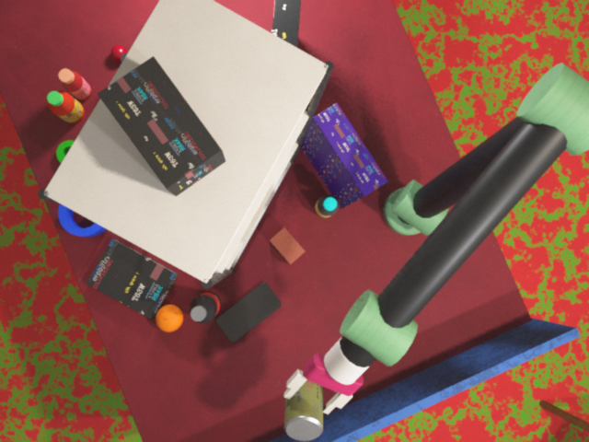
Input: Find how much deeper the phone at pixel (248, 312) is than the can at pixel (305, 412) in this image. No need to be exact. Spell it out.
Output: thirty centimetres
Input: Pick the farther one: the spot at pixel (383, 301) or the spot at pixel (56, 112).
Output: the spot at pixel (56, 112)
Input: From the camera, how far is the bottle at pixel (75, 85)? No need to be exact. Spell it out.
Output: one hundred twenty-two centimetres
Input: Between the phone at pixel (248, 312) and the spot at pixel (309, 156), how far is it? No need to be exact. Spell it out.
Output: forty-one centimetres
